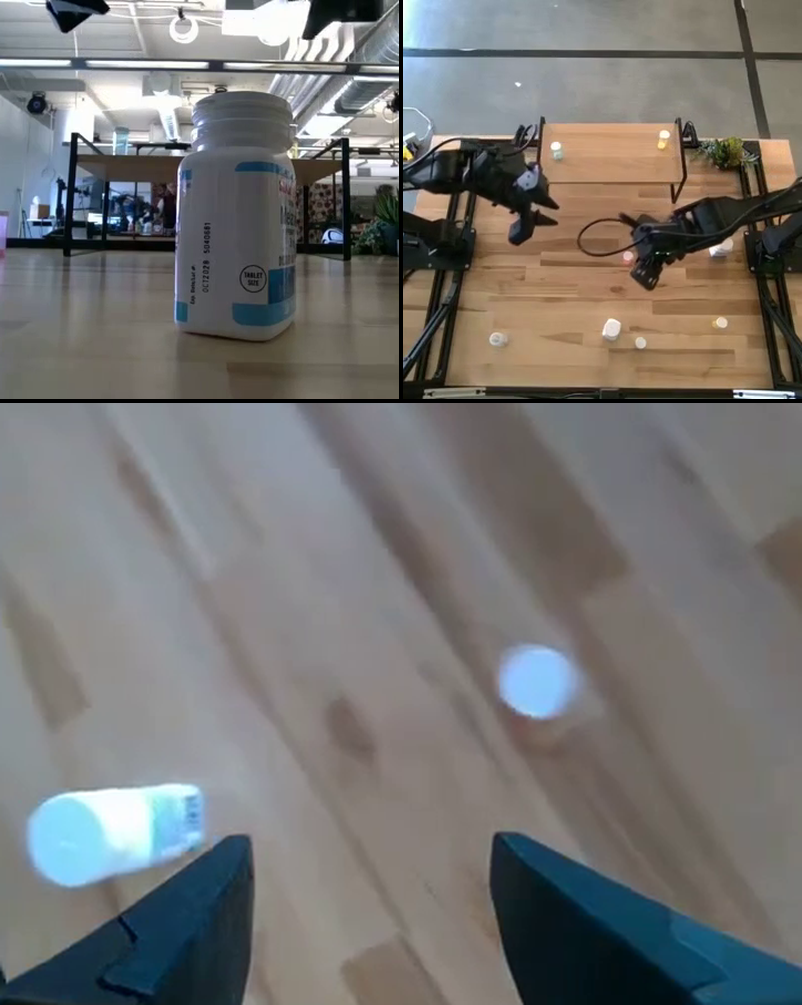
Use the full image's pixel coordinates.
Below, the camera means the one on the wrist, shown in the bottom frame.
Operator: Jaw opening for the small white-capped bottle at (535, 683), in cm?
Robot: Around 4 cm.
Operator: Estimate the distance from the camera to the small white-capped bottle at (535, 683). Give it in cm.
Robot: Around 30 cm.
